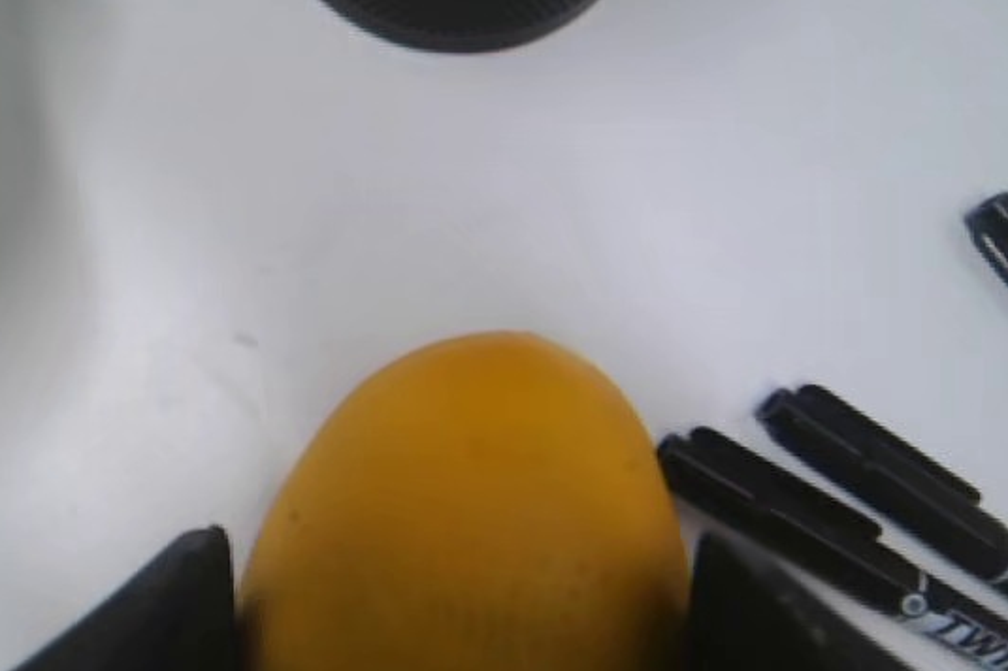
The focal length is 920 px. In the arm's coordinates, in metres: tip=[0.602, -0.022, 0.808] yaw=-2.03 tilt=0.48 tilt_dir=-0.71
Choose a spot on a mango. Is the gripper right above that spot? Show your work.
Mango: pixel (468, 596)
Spot straight below the gripper: (460, 627)
Error right in the image ≈ -0.002 m
Error up in the image ≈ 0.007 m
Image right, in the arm's axes = (cos(yaw), sin(yaw)) = (cos(-2.03), sin(-2.03)) = (-0.443, -0.896)
Image up, in the arm's axes = (-sin(yaw), cos(yaw)) = (0.896, -0.443)
Move = error right · image right + error up · image up = -0.002 · (-0.443, -0.896) + 0.007 · (0.896, -0.443) = (0.007, -0.001) m
New position = tip + move = (0.602, -0.022) + (0.007, -0.001) = (0.609, -0.023) m
Length of the move = √(0.007² + (-0.001)²) = 0.007 m
Lined up (within 0.02 m)? 0.007 < 0.02, so yes
